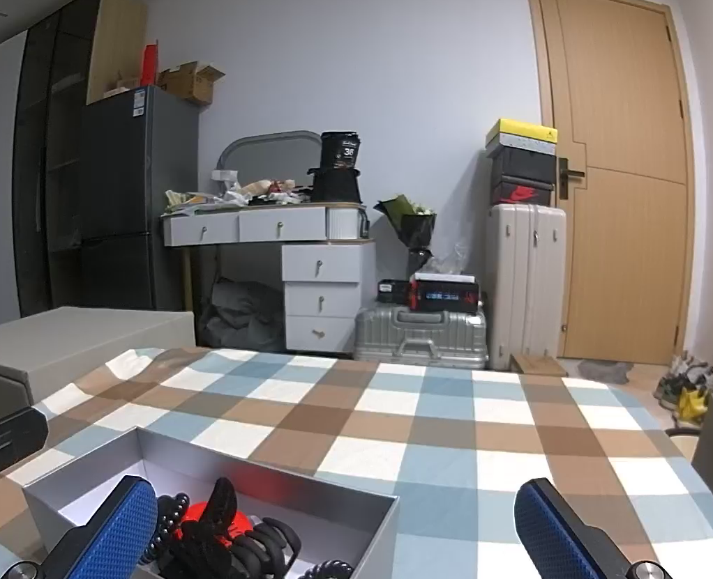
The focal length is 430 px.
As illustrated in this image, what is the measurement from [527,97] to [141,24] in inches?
95.20

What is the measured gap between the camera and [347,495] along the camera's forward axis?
0.19 metres

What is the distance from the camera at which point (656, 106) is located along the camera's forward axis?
1.77m

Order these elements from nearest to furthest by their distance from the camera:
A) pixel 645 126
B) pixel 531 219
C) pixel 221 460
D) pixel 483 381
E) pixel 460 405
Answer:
pixel 221 460
pixel 460 405
pixel 483 381
pixel 531 219
pixel 645 126

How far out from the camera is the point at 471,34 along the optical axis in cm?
193.3

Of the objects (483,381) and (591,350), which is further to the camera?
(591,350)

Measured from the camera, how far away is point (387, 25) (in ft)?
6.59

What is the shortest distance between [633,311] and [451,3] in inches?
74.54

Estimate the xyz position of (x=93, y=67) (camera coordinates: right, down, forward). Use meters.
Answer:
(-1.476, -1.366, 1.914)

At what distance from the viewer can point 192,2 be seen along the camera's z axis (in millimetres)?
2189

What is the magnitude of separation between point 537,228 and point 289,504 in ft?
5.12

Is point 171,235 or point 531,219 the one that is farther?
point 171,235

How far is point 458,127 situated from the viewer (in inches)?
79.64

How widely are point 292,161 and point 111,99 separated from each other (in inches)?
41.38

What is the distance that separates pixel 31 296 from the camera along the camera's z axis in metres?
2.24

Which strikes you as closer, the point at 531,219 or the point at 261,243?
the point at 531,219

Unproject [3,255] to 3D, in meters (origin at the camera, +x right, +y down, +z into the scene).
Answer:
(-2.398, -0.348, 2.226)

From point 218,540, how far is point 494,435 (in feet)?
0.94

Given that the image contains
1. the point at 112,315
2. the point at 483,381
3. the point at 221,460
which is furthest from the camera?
the point at 112,315

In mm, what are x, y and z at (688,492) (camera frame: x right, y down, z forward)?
(279, 153, 247)

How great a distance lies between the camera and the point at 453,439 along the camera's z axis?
0.37 m

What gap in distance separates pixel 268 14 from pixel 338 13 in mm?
415

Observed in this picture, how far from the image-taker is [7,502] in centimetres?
22.0
